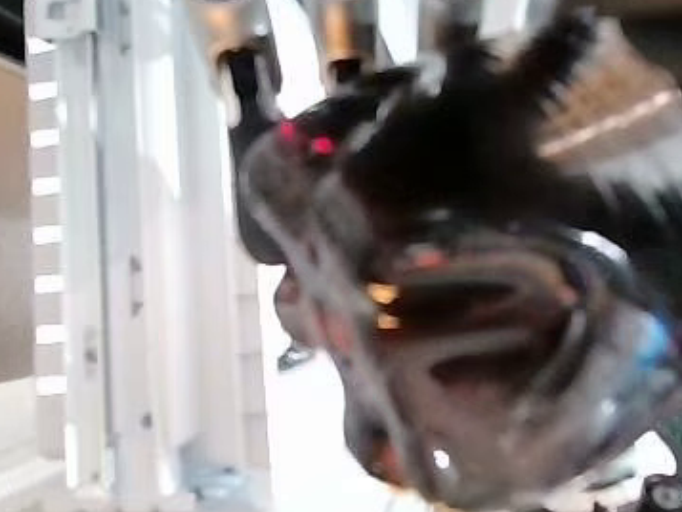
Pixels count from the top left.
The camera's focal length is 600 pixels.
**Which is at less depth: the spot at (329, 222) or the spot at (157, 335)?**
the spot at (329, 222)

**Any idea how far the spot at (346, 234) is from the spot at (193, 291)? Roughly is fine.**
0.26 m

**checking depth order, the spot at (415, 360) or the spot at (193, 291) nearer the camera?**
the spot at (415, 360)

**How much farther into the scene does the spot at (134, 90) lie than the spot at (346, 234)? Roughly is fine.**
0.28 m

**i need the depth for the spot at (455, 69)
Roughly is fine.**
0.09 m

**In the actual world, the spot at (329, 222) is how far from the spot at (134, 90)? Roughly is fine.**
0.32 m

